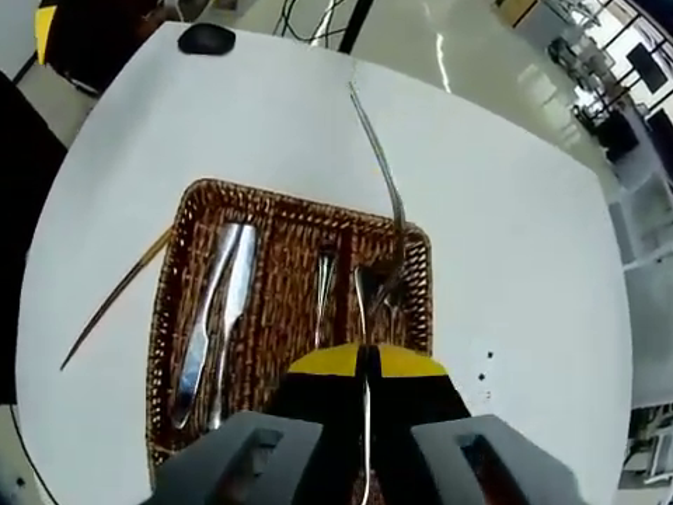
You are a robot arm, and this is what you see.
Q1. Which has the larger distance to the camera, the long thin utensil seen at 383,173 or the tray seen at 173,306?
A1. the long thin utensil

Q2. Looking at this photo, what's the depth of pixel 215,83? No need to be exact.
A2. 352mm

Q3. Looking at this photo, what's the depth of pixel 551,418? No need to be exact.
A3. 339mm

